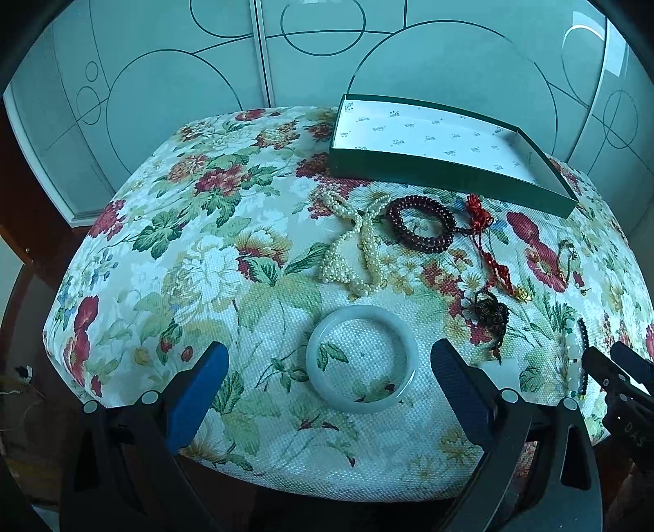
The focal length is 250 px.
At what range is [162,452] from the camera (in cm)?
4.2

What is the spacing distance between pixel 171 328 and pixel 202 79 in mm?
526

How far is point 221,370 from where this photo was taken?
0.331 feet

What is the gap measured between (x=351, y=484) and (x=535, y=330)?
178mm

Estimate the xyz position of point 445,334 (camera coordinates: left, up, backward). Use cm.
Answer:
(-7.9, -4.1, -15.5)

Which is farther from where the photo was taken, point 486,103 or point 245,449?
point 486,103

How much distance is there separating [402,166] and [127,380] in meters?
0.313

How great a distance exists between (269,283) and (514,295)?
0.651 ft

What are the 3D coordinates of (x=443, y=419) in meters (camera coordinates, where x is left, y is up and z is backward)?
(-0.070, -0.090, -0.124)

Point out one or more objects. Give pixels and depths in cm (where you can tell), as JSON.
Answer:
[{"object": "shallow green box", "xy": [445, 174], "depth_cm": 22.2}, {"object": "pale jade bangle", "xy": [362, 358]}, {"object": "pearl necklace", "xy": [355, 242]}, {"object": "floral cushion", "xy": [204, 245], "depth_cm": 20.7}, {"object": "dark red bead bracelet", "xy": [421, 223]}]

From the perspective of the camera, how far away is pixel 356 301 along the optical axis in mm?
173

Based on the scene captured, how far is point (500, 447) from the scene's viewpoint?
0.142ft

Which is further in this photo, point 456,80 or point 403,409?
point 456,80

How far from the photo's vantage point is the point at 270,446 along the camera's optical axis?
4.71 inches

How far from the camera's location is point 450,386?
8.8 cm

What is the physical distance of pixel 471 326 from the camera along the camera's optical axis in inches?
6.19

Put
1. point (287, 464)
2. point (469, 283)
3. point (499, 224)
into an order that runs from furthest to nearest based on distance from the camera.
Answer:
1. point (499, 224)
2. point (469, 283)
3. point (287, 464)

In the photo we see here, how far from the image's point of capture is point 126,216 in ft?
0.804
